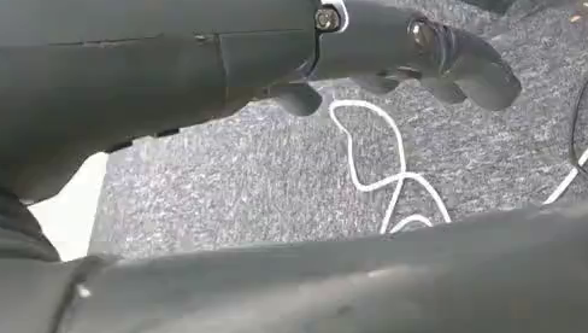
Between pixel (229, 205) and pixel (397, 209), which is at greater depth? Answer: Looks like pixel (229, 205).
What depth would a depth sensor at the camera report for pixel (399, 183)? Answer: Its depth is about 769 millimetres.
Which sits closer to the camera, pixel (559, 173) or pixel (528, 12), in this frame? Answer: Closer: pixel (559, 173)
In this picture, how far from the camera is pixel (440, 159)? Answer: That's 723 millimetres.
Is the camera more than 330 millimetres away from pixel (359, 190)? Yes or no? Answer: yes
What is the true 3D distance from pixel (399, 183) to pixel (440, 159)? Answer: 77 millimetres or so.
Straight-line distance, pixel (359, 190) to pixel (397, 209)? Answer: I'd say 89 millimetres.
